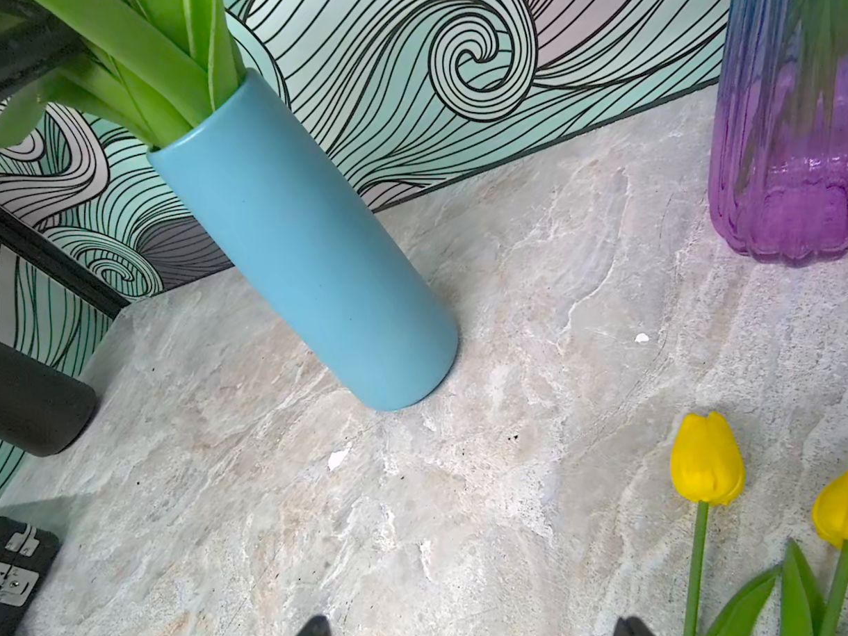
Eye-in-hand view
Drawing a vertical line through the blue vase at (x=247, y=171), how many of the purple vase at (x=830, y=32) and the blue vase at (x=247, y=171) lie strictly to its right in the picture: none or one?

one

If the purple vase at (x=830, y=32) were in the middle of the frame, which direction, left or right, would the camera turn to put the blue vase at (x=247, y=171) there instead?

left

